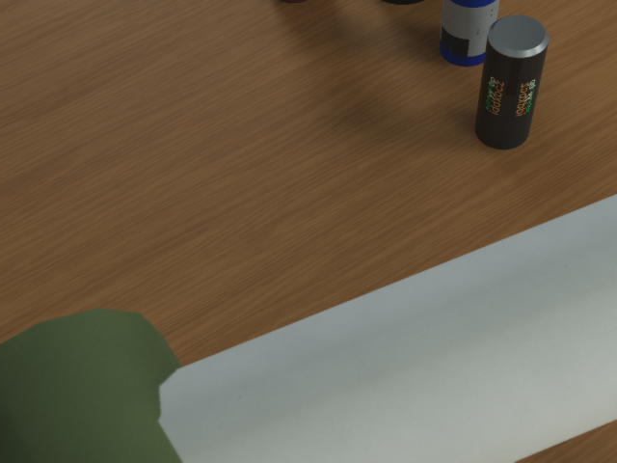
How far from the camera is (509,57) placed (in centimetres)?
80.4

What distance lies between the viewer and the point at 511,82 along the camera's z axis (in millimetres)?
827

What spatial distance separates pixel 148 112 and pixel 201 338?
281 mm

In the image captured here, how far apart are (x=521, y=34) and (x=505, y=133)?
108mm

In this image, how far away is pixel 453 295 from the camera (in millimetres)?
256

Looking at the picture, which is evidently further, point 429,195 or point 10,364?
point 429,195

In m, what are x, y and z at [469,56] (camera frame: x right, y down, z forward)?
(0.169, -0.183, 0.964)

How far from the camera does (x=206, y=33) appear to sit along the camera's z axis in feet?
3.378

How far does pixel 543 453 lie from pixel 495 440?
1.697 feet

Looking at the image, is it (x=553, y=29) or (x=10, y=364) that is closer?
(x=10, y=364)

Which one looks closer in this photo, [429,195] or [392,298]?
[392,298]

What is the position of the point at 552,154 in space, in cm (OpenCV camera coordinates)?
(23.8, -7.5, 90.3)

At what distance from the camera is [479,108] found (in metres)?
0.886

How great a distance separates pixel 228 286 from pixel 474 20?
365 mm

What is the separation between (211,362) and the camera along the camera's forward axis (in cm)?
26.4

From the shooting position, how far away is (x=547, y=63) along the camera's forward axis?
97.2 centimetres

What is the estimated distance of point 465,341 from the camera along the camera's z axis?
247 millimetres
